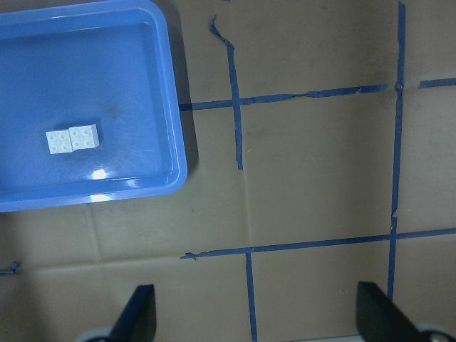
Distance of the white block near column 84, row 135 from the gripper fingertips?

39.1 cm

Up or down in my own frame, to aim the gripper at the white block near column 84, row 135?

up

